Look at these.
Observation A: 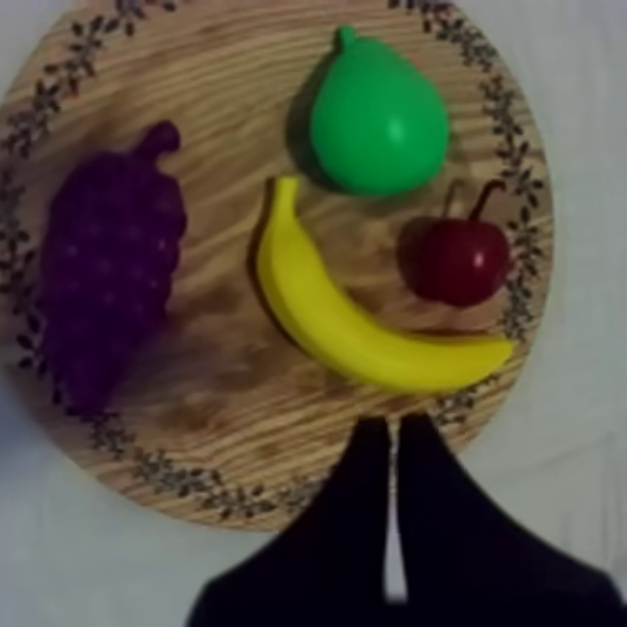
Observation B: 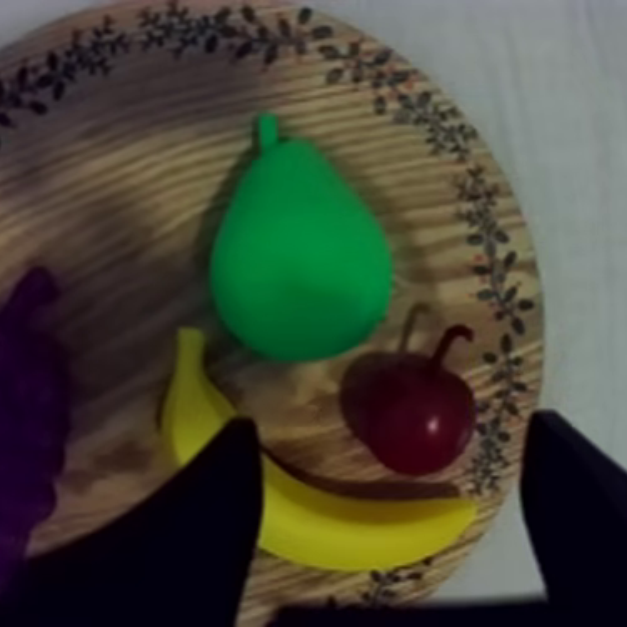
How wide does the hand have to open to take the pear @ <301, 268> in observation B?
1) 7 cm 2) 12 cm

1

